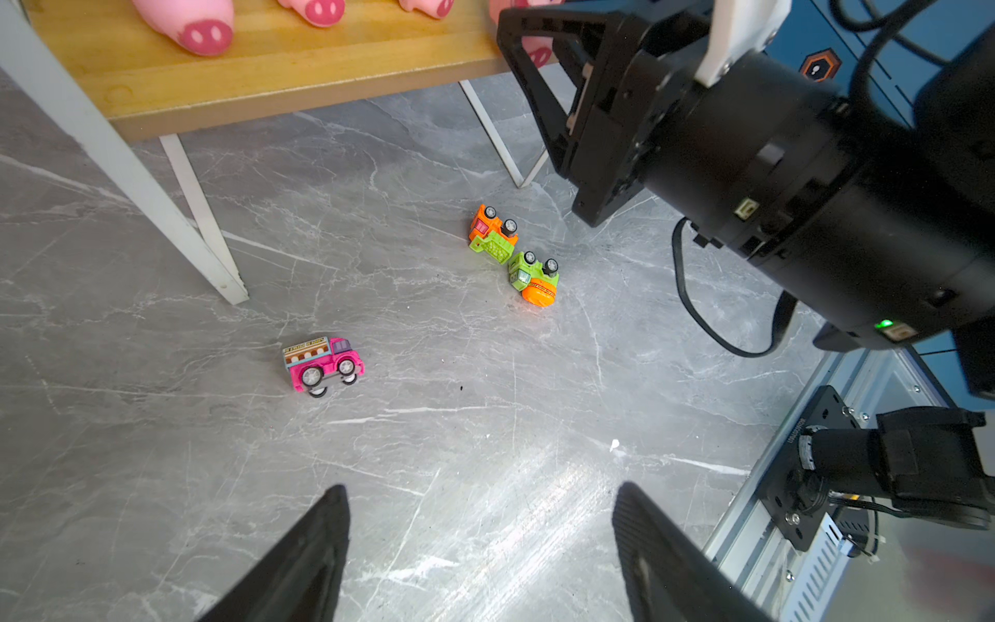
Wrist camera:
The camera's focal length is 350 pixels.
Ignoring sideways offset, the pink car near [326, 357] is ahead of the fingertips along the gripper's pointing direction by 14.5 cm.
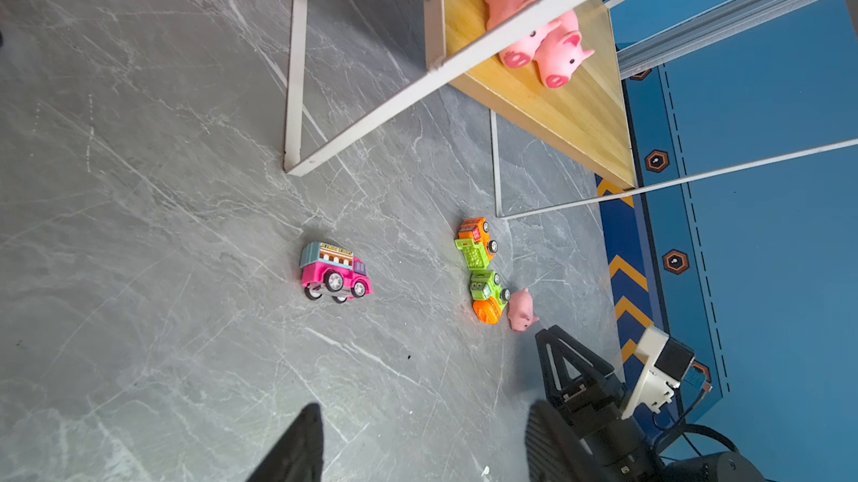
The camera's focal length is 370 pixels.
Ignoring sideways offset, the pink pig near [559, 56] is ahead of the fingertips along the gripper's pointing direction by 17.3 cm.
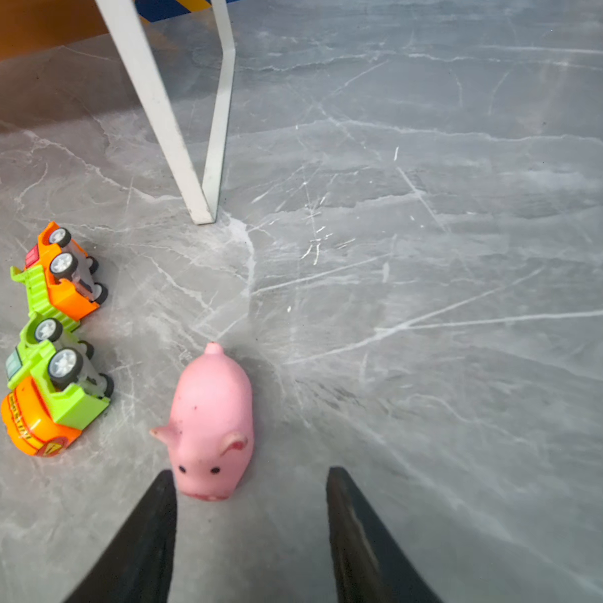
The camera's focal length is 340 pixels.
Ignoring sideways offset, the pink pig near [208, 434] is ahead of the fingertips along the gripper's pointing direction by 1.8 cm.
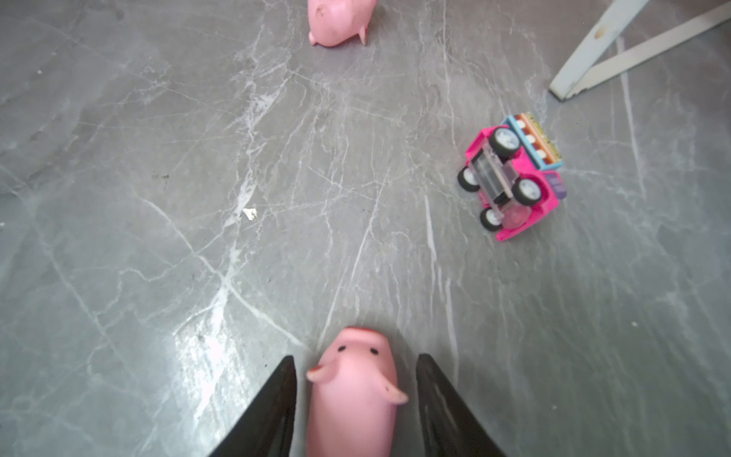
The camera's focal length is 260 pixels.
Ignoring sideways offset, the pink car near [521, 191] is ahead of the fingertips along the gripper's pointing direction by 3.5 cm.
